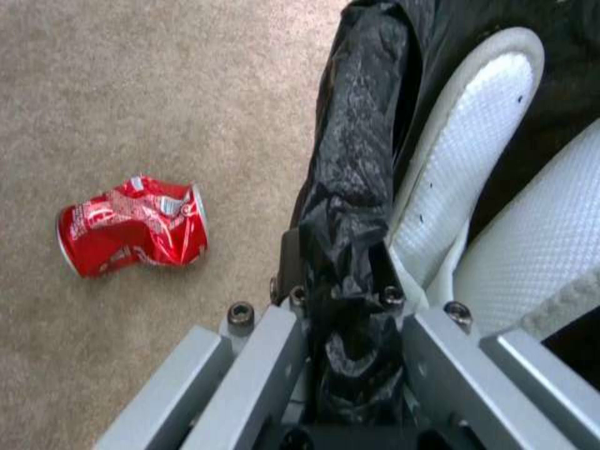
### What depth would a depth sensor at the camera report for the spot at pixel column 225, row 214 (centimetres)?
36.1

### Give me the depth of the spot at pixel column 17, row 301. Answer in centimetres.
29.5

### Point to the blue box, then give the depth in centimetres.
No blue box in view.

